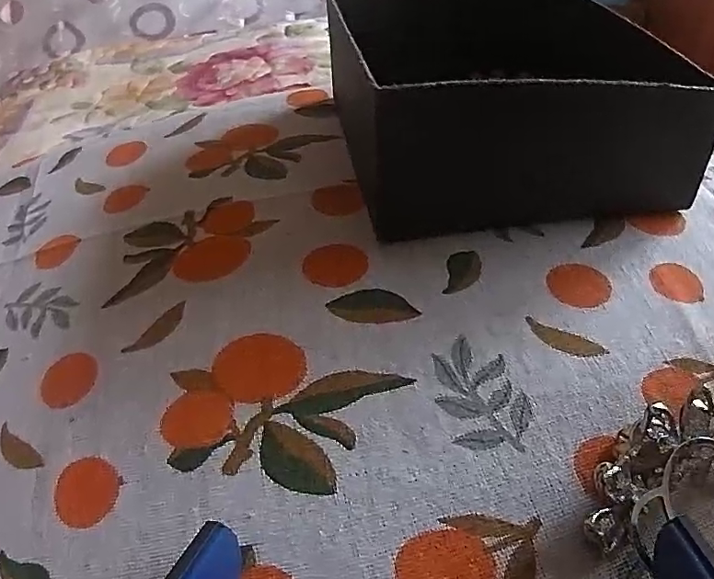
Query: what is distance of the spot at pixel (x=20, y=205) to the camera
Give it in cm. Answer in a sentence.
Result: The spot at pixel (x=20, y=205) has a depth from the camera of 24 cm.
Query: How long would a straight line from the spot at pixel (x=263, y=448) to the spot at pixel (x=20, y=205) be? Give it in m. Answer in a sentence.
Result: The distance from the spot at pixel (x=263, y=448) to the spot at pixel (x=20, y=205) is 0.19 m.
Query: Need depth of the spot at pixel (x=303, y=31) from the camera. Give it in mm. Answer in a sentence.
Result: The spot at pixel (x=303, y=31) lies at roughly 1163 mm from the camera.
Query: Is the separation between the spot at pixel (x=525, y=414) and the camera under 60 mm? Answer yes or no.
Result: No.
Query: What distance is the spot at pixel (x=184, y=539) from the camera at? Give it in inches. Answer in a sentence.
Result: In this image, the depth of the spot at pixel (x=184, y=539) is roughly 5 in.
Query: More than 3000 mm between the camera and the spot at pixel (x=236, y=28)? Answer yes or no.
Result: No.
